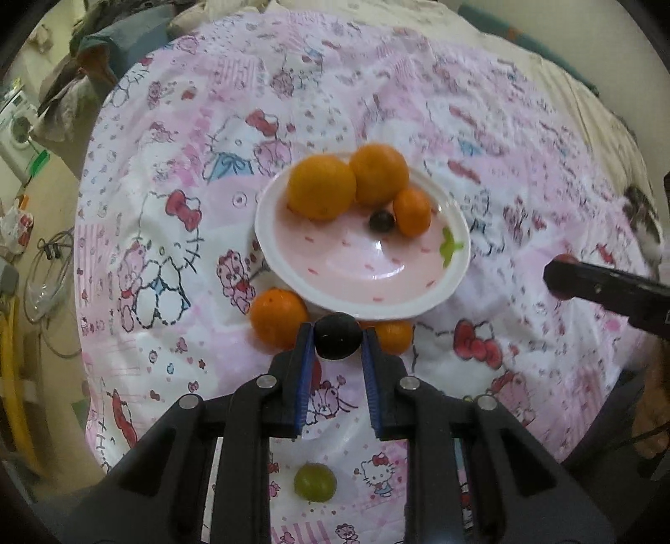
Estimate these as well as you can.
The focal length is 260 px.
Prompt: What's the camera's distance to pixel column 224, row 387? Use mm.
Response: 163 millimeters.

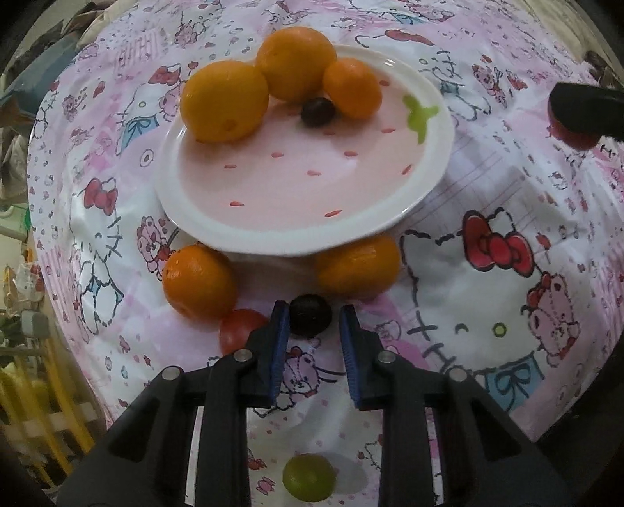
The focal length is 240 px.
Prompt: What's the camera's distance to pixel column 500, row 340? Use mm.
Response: 101 millimeters.

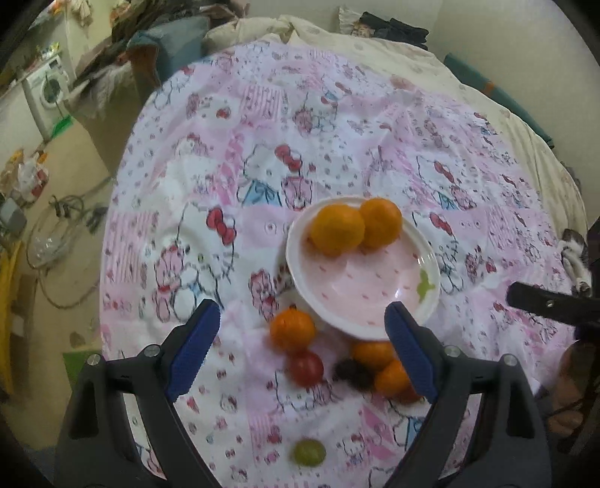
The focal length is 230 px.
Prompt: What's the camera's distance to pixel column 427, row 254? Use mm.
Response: 281 millimeters.

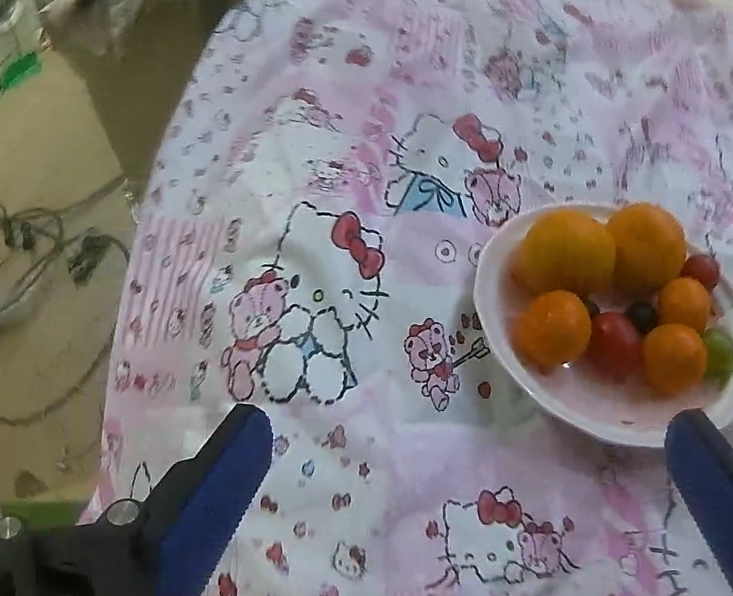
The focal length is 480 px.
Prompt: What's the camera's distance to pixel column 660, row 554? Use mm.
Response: 194 millimeters.

